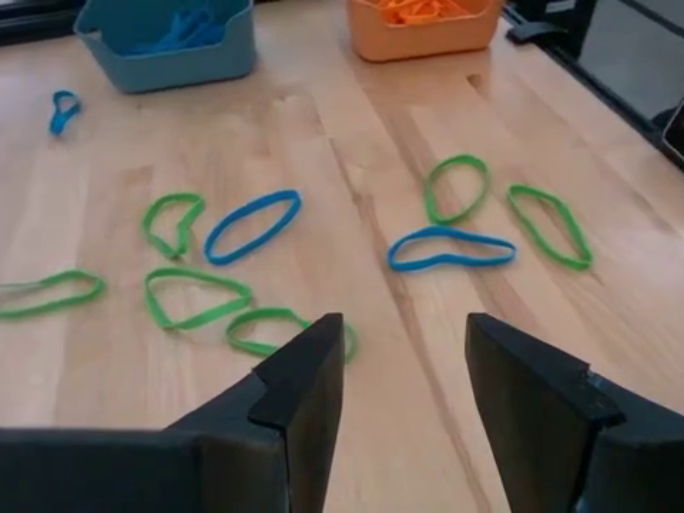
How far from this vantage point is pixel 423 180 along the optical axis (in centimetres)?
33.1

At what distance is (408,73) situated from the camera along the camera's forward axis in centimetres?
43.0

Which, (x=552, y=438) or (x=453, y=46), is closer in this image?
(x=552, y=438)

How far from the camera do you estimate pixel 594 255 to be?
0.896 ft

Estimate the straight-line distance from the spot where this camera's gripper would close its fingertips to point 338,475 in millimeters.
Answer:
126

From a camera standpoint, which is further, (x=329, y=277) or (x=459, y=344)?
(x=329, y=277)

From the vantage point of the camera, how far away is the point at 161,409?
0.235 metres

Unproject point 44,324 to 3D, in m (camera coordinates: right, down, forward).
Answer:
(-0.174, 0.040, 0.277)

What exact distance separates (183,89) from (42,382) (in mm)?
296

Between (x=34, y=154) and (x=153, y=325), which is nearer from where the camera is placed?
(x=153, y=325)

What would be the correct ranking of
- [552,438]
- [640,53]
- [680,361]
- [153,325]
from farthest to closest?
[640,53]
[153,325]
[680,361]
[552,438]

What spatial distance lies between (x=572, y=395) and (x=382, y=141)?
1.045ft

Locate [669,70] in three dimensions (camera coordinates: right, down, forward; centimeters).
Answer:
(137.5, -78.3, 186.4)

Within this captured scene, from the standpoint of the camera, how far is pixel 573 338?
0.784 feet

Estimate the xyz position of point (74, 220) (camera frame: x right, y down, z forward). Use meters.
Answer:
(-0.189, -0.026, 0.335)

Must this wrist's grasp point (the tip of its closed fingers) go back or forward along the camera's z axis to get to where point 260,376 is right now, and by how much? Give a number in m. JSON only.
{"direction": "back", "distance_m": 0.035}

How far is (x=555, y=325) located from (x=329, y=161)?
0.198 m

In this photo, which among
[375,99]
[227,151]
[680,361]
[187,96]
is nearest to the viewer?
[680,361]

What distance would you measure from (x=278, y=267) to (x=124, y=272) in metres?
0.098

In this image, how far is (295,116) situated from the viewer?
1.305 feet

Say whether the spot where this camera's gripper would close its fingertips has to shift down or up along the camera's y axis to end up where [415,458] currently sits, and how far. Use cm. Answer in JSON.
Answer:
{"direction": "down", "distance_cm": 7.2}

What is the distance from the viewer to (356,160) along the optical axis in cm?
35.2

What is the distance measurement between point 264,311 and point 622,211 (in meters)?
0.239

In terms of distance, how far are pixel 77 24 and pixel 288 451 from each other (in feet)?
1.563

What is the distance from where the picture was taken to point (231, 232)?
0.312m

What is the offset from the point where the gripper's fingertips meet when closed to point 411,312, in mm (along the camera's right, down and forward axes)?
(24, 11, 150)

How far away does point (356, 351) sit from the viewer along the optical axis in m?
0.246
